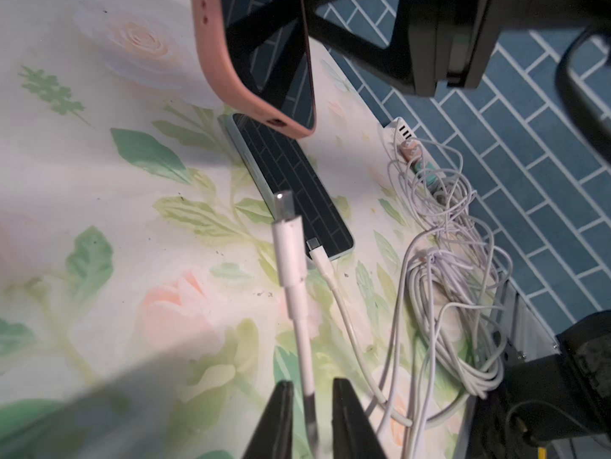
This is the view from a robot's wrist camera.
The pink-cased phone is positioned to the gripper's left.
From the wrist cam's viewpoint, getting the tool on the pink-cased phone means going up.
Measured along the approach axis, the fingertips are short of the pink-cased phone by 39 mm.
